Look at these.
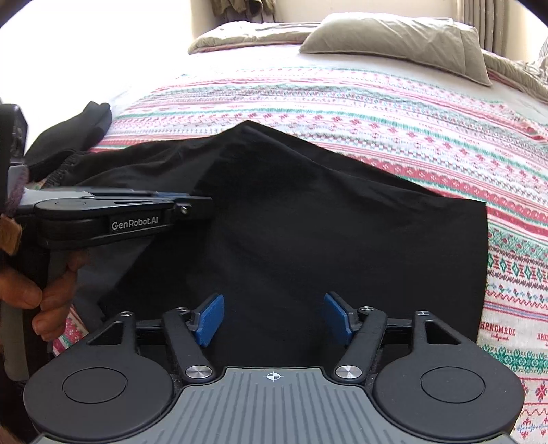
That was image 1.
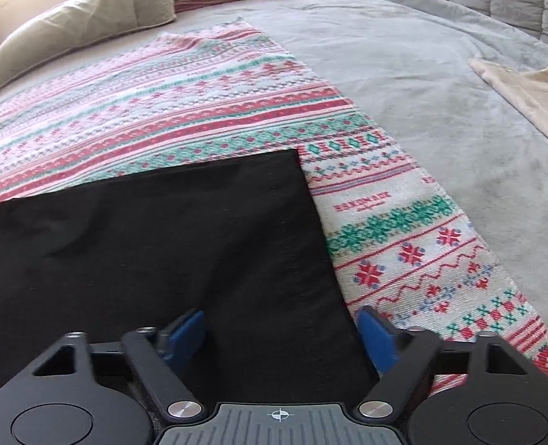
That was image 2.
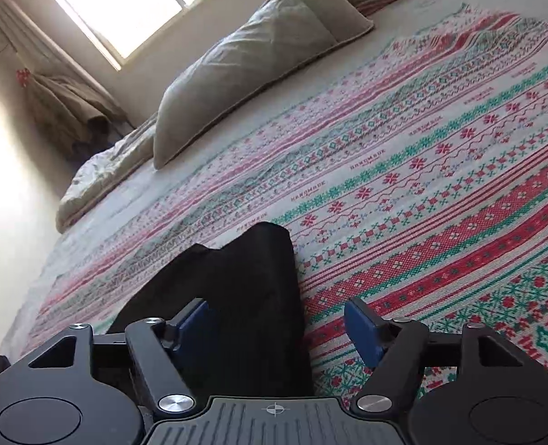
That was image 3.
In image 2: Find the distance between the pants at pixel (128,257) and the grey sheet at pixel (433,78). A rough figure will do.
Around 382 mm.
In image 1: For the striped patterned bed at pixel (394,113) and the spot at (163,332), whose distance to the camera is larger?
The farther one is the striped patterned bed at pixel (394,113).
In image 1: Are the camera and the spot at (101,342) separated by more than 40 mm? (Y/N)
Y
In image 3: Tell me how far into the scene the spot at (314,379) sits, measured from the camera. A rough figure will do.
Close to 189 mm.
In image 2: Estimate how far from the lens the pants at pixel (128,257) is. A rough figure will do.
Around 178 mm.
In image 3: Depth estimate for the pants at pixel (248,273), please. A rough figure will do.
Depth: 267 mm.
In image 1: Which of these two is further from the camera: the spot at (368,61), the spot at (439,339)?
The spot at (368,61) is farther.
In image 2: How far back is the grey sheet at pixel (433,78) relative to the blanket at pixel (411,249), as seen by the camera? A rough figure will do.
Roughly 169 mm farther from the camera.
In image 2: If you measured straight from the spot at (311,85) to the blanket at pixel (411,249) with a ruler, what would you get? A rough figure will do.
Best guess: 228 mm.
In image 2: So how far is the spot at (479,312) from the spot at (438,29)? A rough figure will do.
That's roughly 633 mm.
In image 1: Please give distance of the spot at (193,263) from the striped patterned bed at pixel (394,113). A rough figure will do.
The distance is about 376 mm.
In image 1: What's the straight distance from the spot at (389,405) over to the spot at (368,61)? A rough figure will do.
Close to 796 mm.
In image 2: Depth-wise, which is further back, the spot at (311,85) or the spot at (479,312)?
The spot at (311,85) lies farther out.
